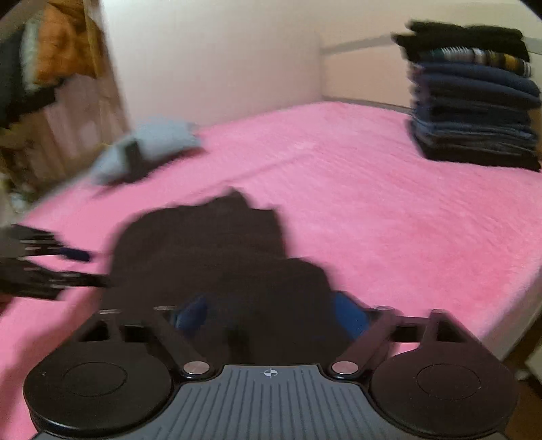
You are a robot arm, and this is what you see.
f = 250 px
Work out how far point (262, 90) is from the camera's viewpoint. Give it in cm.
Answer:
133.9 centimeters
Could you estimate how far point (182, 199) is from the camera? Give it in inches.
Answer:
18.9 inches
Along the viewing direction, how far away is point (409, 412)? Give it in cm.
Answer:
3.8 centimeters
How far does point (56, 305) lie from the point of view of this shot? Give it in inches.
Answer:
11.5 inches
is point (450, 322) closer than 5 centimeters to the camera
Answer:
no
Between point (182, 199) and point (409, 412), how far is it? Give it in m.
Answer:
0.495 meters
